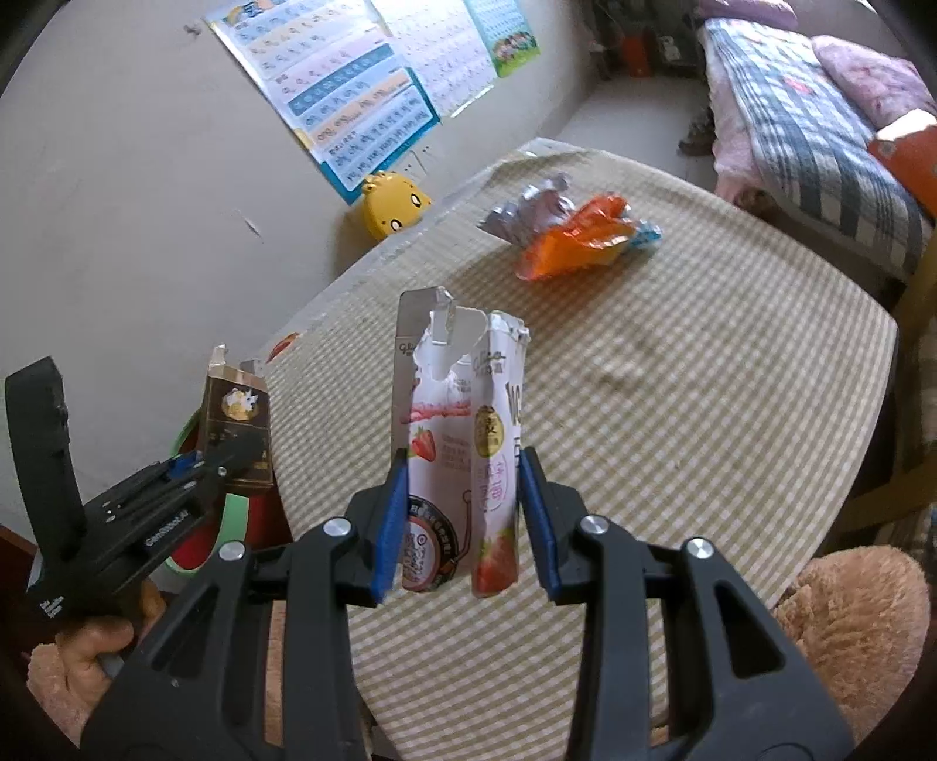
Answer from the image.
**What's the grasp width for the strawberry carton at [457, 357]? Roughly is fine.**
Maybe 43 mm.

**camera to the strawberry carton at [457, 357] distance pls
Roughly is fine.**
121 mm, roughly.

